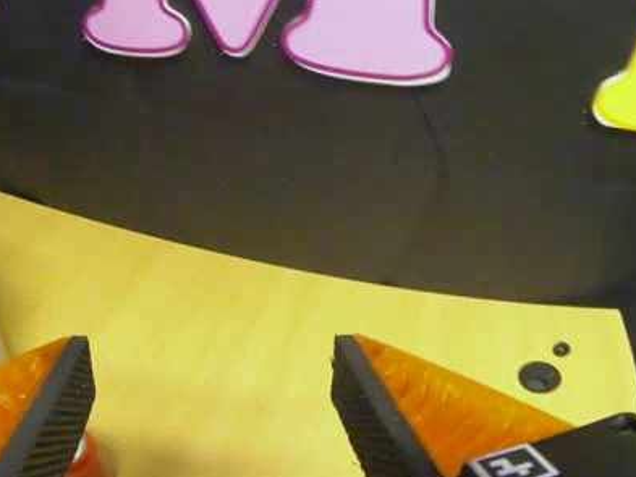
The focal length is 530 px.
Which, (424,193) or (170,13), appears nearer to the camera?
(170,13)

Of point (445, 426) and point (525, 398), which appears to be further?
point (525, 398)

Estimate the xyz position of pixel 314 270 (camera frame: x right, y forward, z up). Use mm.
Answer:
(-3, 683, -49)

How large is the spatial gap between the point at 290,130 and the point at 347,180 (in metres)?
0.09

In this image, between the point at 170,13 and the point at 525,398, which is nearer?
the point at 170,13

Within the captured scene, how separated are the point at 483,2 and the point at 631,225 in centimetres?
35.4

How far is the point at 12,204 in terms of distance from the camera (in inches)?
27.96

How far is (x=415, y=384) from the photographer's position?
0.428 ft

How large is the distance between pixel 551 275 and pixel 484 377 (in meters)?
0.17

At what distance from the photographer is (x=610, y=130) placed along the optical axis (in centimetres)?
45.7

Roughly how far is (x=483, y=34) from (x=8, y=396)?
447mm

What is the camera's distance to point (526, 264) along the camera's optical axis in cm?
61.4

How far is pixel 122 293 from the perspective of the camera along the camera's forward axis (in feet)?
2.01

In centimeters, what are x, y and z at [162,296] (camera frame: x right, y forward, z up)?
(-18.7, 62.2, -8.7)

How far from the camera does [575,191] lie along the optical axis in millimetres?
520

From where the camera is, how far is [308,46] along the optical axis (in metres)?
0.44

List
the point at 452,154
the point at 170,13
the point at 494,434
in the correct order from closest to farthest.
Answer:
the point at 494,434 < the point at 170,13 < the point at 452,154

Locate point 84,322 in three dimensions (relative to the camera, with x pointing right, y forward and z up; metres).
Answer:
(-0.266, 0.566, -0.124)

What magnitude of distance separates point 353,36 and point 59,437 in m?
0.42

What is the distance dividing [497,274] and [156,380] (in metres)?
0.42

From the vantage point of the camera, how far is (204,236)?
0.68 meters

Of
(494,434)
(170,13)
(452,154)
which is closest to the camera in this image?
(494,434)

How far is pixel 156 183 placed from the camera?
615 mm
